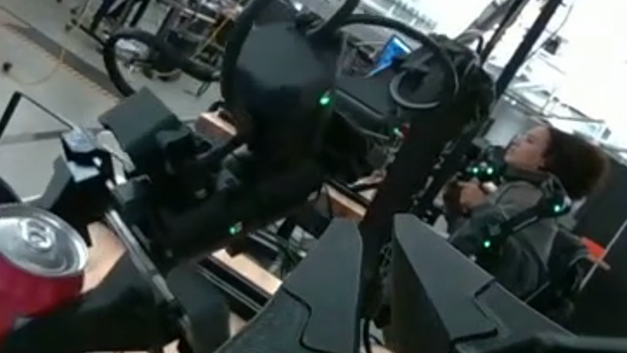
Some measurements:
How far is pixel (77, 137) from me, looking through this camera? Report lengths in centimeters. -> approximately 36.3cm
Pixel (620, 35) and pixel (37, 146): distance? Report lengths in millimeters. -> approximately 4588mm
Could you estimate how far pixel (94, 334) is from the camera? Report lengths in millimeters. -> approximately 285mm
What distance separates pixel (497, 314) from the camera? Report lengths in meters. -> approximately 0.068m
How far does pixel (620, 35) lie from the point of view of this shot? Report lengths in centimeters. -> approximately 470.7cm
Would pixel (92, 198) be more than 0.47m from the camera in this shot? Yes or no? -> no
